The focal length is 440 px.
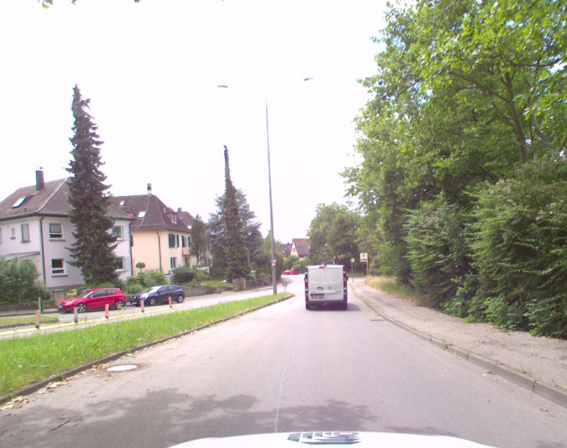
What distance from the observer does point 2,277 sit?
28.2 metres

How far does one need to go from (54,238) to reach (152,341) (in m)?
30.8

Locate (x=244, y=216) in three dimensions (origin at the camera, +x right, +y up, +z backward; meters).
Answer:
(-5.53, 0.91, -66.70)

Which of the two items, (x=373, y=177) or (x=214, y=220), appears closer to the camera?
(x=373, y=177)

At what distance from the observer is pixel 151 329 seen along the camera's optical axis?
10.2 meters

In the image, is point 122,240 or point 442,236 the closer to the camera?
point 442,236

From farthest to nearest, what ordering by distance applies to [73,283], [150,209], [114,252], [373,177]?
1. [150,209]
2. [114,252]
3. [73,283]
4. [373,177]

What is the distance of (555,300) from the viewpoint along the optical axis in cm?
843

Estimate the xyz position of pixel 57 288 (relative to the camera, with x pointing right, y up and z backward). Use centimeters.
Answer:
(-1774, -517, -3588)

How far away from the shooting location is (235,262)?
2086 inches

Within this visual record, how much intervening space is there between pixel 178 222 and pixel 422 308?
47468 mm

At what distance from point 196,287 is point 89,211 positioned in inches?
546

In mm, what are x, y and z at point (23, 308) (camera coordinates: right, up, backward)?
(-16548, -5466, -29071)

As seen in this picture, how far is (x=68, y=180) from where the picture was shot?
35584 mm

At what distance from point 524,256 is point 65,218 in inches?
1401

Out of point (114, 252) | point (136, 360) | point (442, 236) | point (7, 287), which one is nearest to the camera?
point (136, 360)

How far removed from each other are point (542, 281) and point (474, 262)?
3.28 meters

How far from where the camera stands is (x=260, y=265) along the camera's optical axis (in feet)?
222

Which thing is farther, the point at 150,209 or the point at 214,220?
the point at 214,220

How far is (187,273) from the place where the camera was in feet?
173

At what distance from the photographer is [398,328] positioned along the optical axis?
11.5 meters

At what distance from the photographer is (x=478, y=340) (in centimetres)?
797

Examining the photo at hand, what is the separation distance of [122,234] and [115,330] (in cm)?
3232
